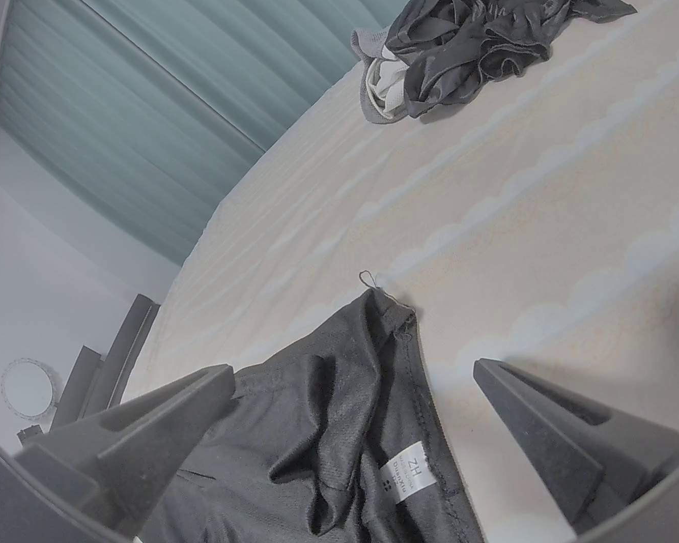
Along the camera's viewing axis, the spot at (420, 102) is 20.8 cm out.
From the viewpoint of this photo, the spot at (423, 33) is 19.2 cm away.
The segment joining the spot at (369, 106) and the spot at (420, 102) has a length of 12.6 cm.
